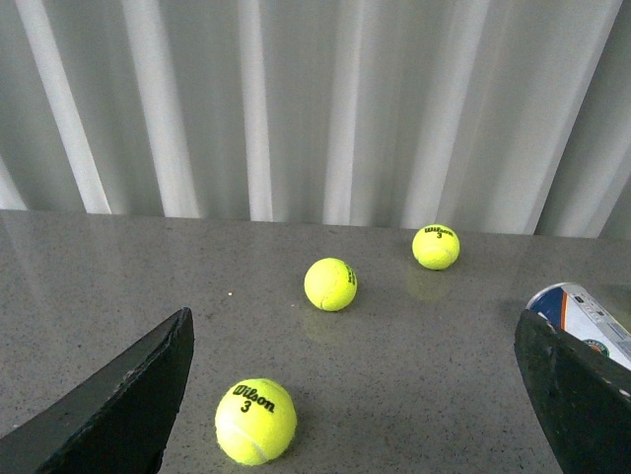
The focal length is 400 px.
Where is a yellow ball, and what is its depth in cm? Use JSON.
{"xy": [254, 419], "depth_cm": 31.1}
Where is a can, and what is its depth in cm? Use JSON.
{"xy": [564, 303], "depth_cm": 41.4}
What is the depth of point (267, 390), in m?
0.333
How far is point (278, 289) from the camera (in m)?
0.542
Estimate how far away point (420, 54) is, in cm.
57.2
